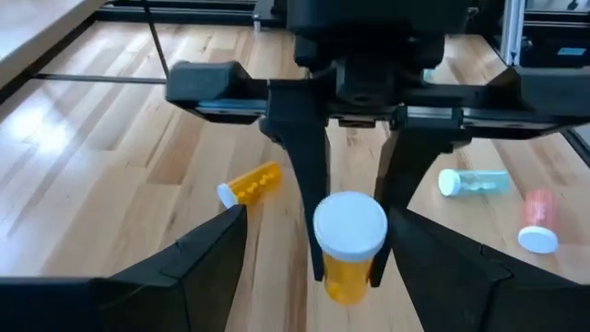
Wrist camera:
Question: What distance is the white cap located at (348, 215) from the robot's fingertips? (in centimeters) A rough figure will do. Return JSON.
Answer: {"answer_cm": 1}

